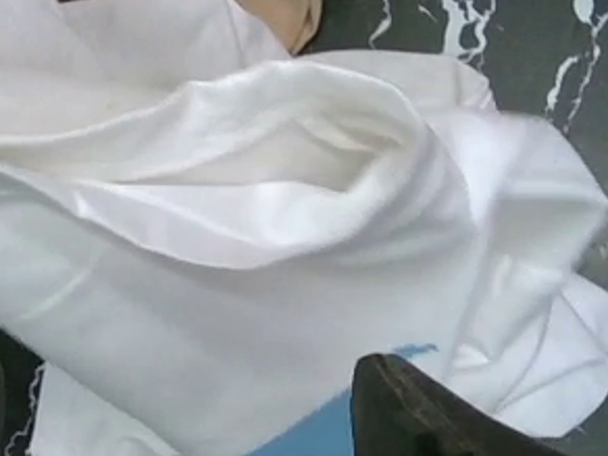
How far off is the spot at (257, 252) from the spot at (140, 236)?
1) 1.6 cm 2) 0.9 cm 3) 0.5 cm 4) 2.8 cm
4) 2.8 cm
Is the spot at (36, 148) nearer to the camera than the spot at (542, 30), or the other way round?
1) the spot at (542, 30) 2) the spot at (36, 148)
2) the spot at (36, 148)
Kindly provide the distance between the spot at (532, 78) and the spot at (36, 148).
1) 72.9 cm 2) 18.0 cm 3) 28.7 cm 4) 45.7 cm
3) 28.7 cm
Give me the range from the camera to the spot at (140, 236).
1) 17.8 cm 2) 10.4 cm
1) 17.8 cm
